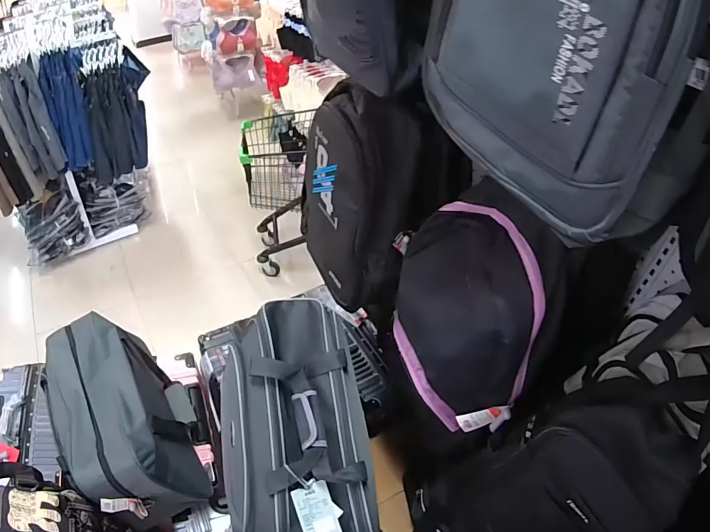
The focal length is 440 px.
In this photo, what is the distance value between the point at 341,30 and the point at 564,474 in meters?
0.672

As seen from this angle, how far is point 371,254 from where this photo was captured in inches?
31.81

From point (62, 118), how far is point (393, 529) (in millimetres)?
1996

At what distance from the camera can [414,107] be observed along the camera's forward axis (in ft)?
2.273

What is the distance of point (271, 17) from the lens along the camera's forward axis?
2.149 m

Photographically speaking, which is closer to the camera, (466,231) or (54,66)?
(466,231)

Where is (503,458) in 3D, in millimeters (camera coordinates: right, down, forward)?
(238, 292, 601)

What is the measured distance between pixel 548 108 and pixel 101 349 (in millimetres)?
922

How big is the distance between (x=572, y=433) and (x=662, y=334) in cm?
18.0

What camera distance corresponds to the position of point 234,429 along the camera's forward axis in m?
0.724

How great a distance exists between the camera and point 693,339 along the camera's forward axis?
0.453 metres

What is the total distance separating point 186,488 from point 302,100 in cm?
194.7

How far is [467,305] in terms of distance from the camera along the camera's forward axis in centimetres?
58.9

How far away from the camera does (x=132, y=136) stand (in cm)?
185.7

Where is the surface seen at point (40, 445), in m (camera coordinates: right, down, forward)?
(-0.797, 0.479, 0.844)

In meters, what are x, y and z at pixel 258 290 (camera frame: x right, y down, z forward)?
(-0.501, 0.128, 2.252)

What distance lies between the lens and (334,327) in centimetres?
84.8

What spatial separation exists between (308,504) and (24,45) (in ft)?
6.742

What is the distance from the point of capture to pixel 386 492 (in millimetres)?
1042
